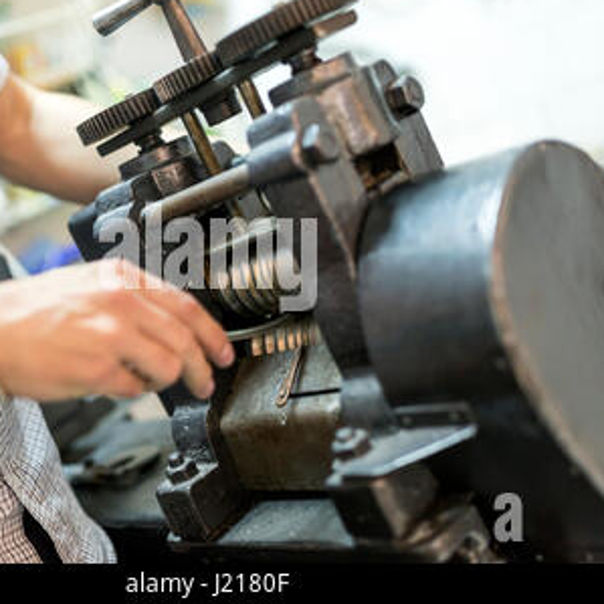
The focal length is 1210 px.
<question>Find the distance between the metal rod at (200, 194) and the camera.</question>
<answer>The camera is 29.4 inches from the metal rod at (200, 194).</answer>
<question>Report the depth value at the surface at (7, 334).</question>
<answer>Estimated at 26.8 inches.</answer>
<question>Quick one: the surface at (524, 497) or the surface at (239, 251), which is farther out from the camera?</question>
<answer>The surface at (239, 251), by depth.</answer>
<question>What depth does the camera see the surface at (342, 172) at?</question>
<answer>The camera is 27.0 inches from the surface at (342, 172).</answer>
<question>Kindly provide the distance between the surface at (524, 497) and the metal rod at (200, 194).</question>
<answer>Close to 10.3 inches.</answer>
